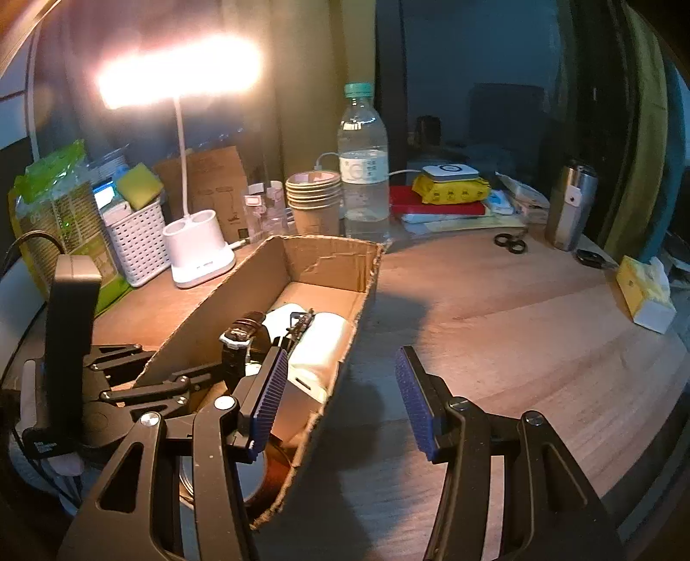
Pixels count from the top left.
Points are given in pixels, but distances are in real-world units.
straight-line distance the spot at pixel x=352, y=386 to the spot at pixel x=450, y=332 ... 11.5 centimeters
foreground pick, the spot at pixel x=434, y=125 vs the spot at pixel x=220, y=257 ... the spot at pixel x=220, y=257
lens-to-spot at pixel x=520, y=337 distance ... 23.3 centimeters
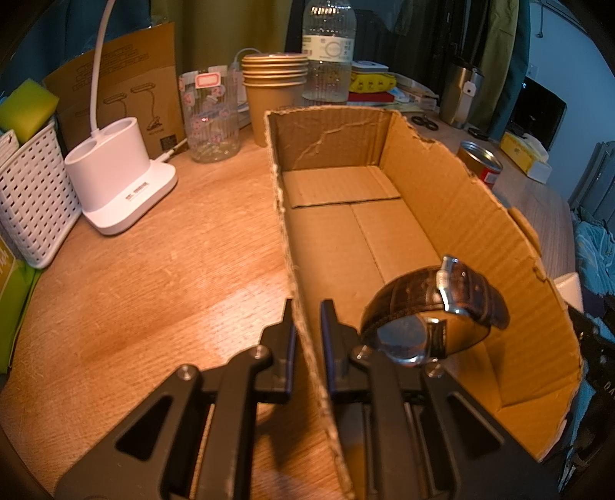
straight-line distance the spot at pixel x=228, y=249 to the spot at pixel x=295, y=412 ... 11.6 centimeters
foreground pick, the spot at pixel x=206, y=92 vs the spot at pixel x=349, y=60 ... the spot at pixel x=206, y=92
lens-to-spot at pixel x=229, y=234 distance ... 17.2 centimeters
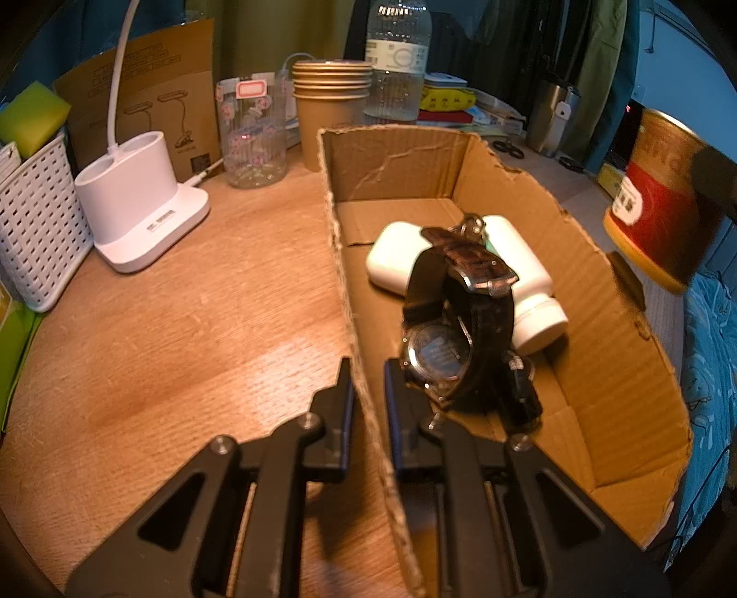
straight-line distance the spot at pixel x=405, y=341 to the spot at pixel x=214, y=212 ... 18.8 centimeters
foreground pick, the spot at pixel x=333, y=282 vs the spot at pixel x=214, y=212 ... the spot at pixel x=333, y=282
lens-to-spot at pixel x=328, y=514 distance ... 9.1 centimeters
